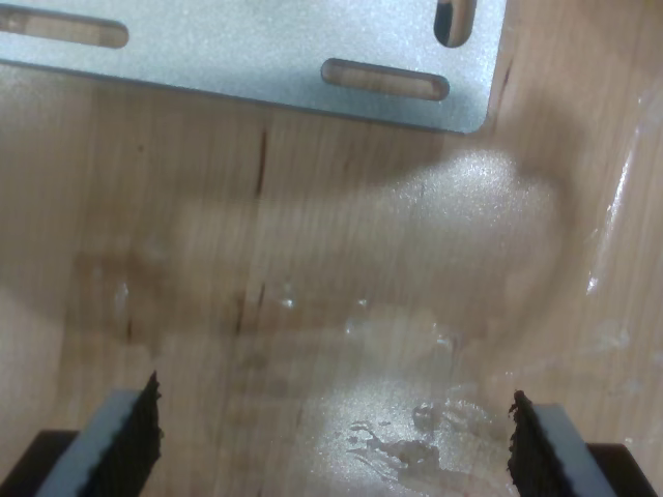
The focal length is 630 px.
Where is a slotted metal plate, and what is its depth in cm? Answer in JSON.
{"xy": [259, 51], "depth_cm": 15.1}
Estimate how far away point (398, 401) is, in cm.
17.3
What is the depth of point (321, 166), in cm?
16.1
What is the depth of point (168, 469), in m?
0.172
